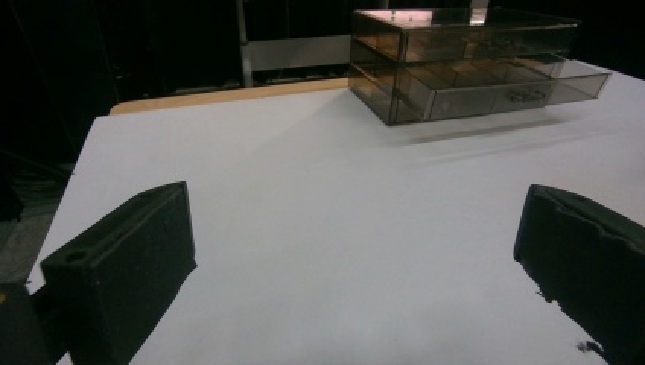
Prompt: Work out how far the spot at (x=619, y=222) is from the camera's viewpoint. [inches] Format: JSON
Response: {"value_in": 2.6}

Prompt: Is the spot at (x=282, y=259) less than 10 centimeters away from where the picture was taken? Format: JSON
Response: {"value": false}

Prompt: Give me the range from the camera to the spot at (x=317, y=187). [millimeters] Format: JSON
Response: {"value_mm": 283}

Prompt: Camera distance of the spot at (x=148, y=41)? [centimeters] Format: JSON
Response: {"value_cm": 159.7}

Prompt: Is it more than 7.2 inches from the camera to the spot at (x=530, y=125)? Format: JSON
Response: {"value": true}

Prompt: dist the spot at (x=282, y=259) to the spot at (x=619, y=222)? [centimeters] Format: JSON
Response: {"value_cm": 18.1}

